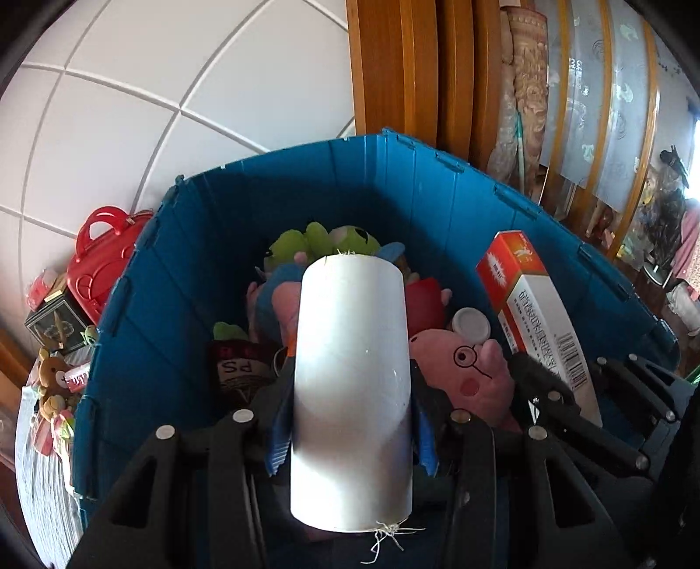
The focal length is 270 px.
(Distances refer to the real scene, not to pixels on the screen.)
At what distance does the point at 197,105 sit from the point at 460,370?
73.3 centimetres

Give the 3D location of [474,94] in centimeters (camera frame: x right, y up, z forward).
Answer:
(38.0, 61.5, 58.6)

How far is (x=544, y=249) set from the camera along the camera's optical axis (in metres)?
0.207

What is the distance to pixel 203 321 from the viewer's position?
0.309 metres

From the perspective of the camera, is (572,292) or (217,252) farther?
(217,252)

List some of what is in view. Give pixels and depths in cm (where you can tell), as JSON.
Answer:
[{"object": "dark box", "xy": [55, 322]}, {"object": "red toy case", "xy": [105, 258]}, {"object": "white lid", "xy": [471, 325], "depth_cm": 29.1}, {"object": "striped tablecloth", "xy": [40, 482]}, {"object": "open blue bin", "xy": [394, 175], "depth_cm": 44.7}, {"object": "white cylindrical roll", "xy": [352, 385], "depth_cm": 8.8}]

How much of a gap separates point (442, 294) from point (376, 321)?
25.6 centimetres

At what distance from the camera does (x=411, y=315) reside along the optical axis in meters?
0.316

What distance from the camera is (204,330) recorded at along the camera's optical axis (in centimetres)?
30.4

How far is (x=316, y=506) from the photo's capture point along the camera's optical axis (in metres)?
0.072

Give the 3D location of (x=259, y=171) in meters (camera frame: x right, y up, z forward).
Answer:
(-0.163, 0.225, 0.432)

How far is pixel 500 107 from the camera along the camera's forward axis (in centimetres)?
64.0

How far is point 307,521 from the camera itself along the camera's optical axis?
0.071 m

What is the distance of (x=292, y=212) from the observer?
1.645ft

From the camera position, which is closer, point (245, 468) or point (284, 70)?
point (245, 468)

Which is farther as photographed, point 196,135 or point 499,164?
point 499,164

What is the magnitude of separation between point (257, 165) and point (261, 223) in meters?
0.115

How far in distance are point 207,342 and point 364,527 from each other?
0.295m
